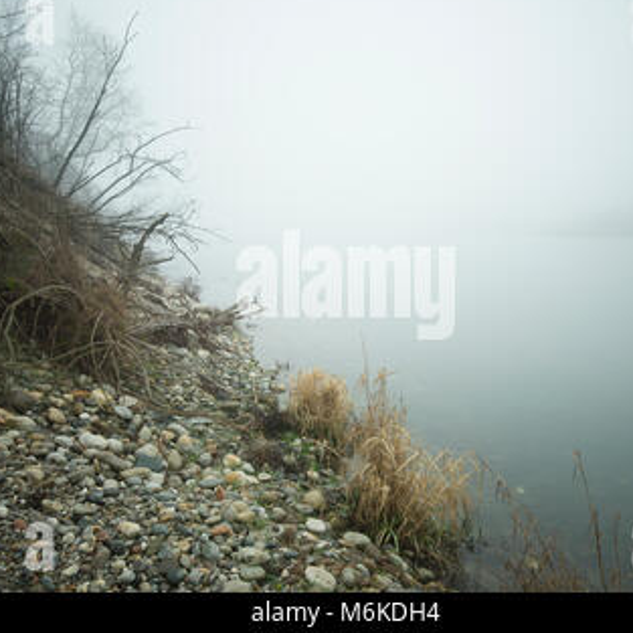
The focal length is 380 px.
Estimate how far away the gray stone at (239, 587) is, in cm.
206.2
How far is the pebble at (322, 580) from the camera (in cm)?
226.2
